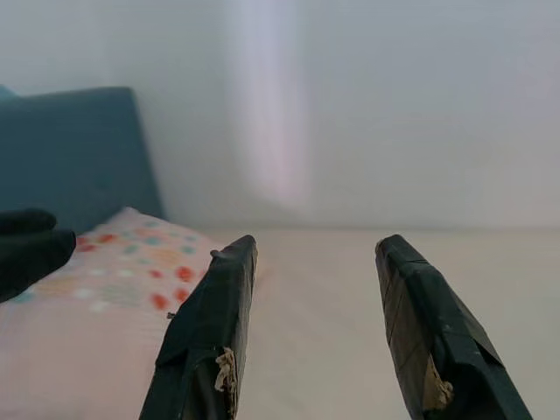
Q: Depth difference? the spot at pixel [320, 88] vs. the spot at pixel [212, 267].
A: 30.7in.
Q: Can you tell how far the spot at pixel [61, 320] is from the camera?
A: 19.0in.
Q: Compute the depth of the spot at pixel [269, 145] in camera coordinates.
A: 36.9in.
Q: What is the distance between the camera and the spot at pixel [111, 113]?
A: 33.5in.
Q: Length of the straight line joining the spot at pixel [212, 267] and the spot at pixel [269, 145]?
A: 34.3in.
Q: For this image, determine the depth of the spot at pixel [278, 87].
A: 34.6in.
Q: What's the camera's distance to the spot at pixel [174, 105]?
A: 36.8in.
